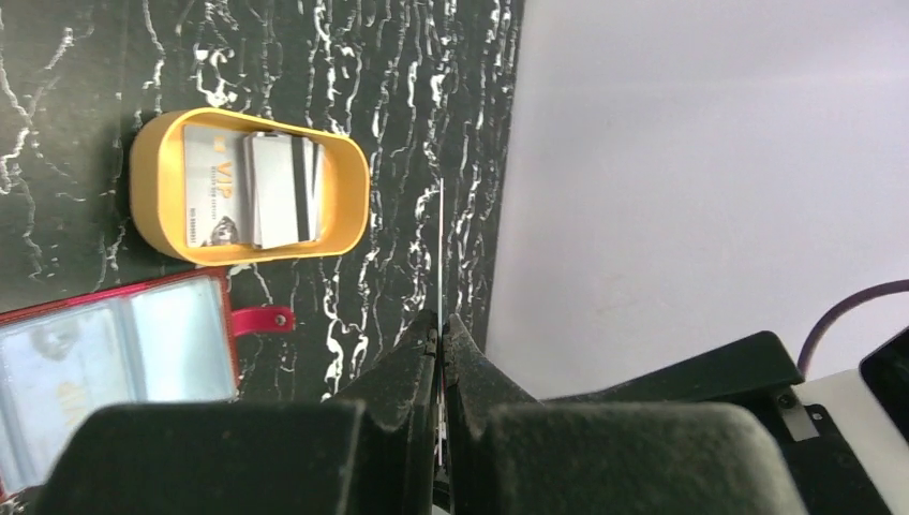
Width of the credit card seen at 212,145 please. Measure in mm. No need to be exact. Return JSON.
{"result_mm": 44}

The credit card seen at 212,145: how long (mm)? No need to be exact. Return JSON.
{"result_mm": 84}

What depth does the camera see the credit card seen at 212,145 at (mm)? No need to be exact. Return JSON.
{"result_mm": 332}

